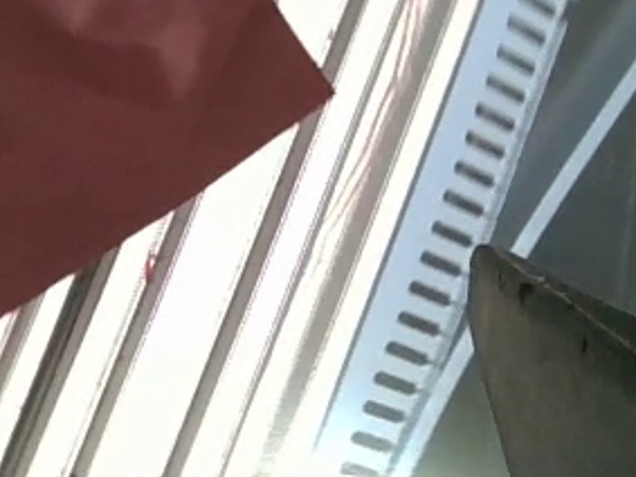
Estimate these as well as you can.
**Give me the depth of point 488,419. (Unit: centimetres) Use a full sentence.**
Seen from the camera, point 488,419 lies at a depth of 34.4cm.

**How much deeper does point 201,277 sit in the image than point 515,475 in centimetres? Use a full sentence.**
The additional distance from the camera to point 201,277, beyond point 515,475, is 14.4cm.

**Is point 571,424 nearer the camera than point 194,401, or is it the reverse? Use a full sentence.**
Depth-wise, of point 571,424 and point 194,401, the nearer is point 571,424.

**How much distance separates the camera from point 133,248 in centimetres? Use a full sentence.**
Point 133,248 has a depth from the camera of 26.8cm.

**depth from camera for point 50,372
(Unit: centimetres) Use a full sentence.**
The distance from the camera to point 50,372 comes out to 26.1cm.

**Judging from the image, how far is point 201,277 from point 133,248 in centimetres? Use a full sentence.**
A straight line from point 201,277 to point 133,248 would be 2.4cm long.

**Judging from the image, how far is point 194,401 from point 571,424 in centimetres? Use a full sentence.**
From point 194,401 to point 571,424 it is 18.7cm.

